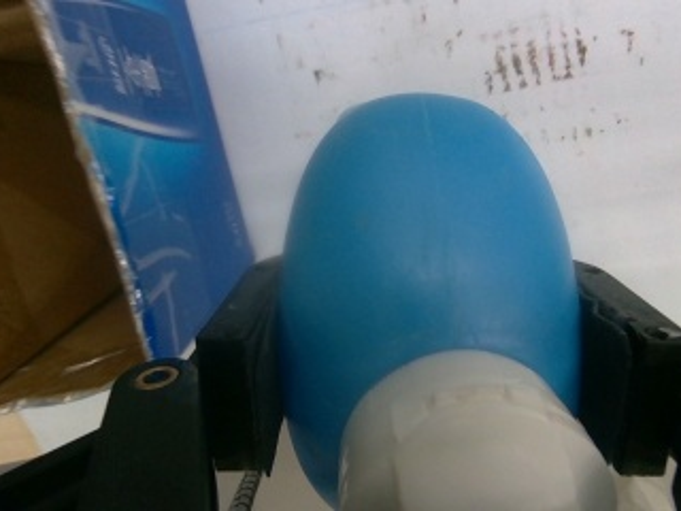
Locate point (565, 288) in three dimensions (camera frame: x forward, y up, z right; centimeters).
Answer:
(8.3, -0.6, 4.2)

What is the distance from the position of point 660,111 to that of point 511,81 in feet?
0.370

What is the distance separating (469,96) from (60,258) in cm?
28.0

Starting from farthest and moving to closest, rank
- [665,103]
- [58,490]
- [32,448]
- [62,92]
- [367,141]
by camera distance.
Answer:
[32,448]
[665,103]
[62,92]
[367,141]
[58,490]

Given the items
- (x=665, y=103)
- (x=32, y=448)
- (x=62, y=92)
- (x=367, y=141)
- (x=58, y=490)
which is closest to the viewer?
(x=58, y=490)

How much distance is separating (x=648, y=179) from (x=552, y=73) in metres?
0.110

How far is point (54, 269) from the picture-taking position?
0.278 meters

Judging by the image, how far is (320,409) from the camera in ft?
0.261

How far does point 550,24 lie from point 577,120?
0.223ft

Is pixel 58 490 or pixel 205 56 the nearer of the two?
pixel 58 490

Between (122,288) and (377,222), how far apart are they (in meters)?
0.309

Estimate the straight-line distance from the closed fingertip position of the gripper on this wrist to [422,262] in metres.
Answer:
0.038

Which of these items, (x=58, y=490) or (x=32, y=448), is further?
(x=32, y=448)

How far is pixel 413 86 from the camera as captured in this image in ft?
1.032

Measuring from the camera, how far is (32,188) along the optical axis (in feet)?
0.900

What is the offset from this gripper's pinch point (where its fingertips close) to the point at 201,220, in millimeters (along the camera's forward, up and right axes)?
(148, 27, -95)

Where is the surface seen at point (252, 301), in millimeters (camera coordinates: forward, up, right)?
(86, -8, -16)

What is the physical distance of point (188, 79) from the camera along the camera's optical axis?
0.914 ft

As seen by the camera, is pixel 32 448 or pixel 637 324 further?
pixel 32 448

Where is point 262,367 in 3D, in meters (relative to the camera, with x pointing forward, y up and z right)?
(0.079, -0.019, -0.013)

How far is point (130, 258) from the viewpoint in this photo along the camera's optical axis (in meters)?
0.183

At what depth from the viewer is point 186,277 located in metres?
0.228

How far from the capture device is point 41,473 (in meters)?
0.066

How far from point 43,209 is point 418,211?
0.897ft

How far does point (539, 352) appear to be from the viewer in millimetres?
76

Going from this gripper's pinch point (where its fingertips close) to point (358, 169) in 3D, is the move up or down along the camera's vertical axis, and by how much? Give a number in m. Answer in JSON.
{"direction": "up", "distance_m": 0.023}

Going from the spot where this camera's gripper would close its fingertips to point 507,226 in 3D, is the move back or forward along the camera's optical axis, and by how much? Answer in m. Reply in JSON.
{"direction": "back", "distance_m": 0.032}
